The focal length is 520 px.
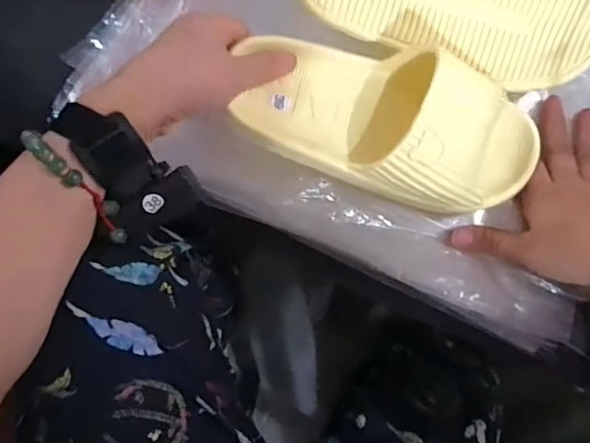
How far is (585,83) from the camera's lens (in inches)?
17.03

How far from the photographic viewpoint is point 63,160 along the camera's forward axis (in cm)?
29.7

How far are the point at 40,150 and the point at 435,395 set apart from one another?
1.590ft

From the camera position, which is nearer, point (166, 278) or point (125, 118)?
point (125, 118)

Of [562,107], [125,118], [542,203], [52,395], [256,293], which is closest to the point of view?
[125,118]

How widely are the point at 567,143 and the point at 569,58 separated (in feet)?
0.211

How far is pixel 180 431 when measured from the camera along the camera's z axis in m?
0.386

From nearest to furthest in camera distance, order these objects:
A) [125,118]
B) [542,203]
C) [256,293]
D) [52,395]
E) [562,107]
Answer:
[125,118] < [52,395] < [542,203] < [562,107] < [256,293]

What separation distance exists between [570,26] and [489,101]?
0.338 ft

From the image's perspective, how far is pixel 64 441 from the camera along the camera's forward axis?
0.348m

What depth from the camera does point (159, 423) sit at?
37.1 centimetres

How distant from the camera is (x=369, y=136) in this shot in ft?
1.262

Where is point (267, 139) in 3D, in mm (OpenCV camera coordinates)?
(-19, -57, 364)

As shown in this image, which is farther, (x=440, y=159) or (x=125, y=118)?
(x=440, y=159)

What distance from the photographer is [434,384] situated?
0.599m

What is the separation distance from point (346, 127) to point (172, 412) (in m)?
0.243

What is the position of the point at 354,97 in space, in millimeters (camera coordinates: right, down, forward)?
(44, -91, 387)

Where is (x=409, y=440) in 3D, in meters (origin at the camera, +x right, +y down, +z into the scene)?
(0.118, 0.226, 0.542)

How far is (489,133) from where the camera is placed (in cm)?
36.5

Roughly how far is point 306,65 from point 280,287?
2.571 feet

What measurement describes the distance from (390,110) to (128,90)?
185mm

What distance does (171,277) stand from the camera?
386 millimetres

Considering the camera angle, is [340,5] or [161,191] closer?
[161,191]
